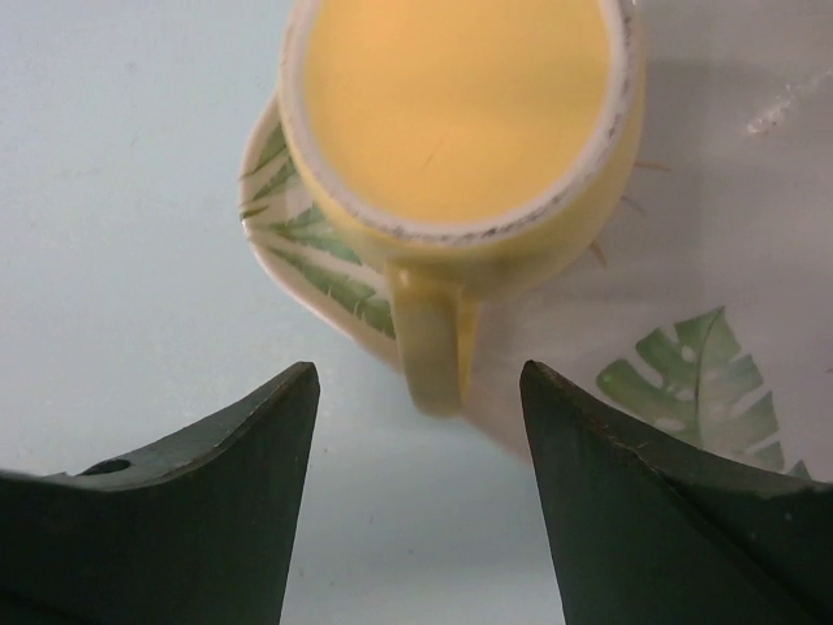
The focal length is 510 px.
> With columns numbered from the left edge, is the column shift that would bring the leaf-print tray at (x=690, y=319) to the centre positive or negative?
Negative
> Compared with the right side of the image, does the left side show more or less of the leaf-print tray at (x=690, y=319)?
Less
